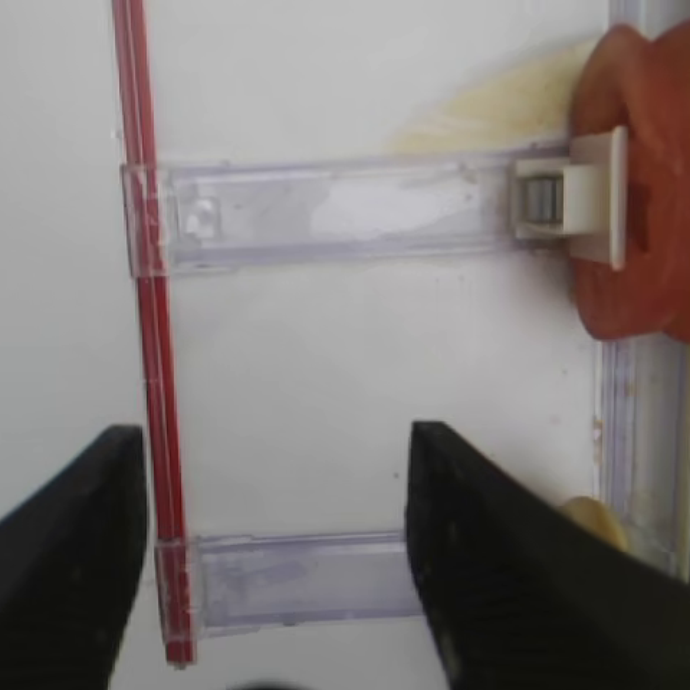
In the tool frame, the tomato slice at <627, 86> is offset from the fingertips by 0.097 m right, 0.056 m up and 0.101 m forward.
